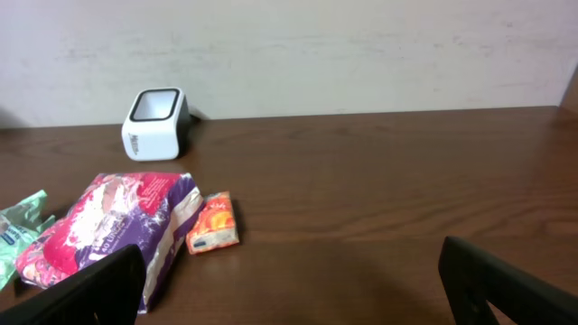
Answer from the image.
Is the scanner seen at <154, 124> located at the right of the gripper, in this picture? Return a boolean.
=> false
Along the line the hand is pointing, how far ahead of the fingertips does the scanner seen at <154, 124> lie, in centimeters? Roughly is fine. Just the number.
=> 36
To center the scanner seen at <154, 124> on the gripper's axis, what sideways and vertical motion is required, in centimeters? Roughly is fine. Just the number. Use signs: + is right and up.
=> [-21, -6]
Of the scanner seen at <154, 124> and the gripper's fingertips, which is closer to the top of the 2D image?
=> the scanner seen at <154, 124>
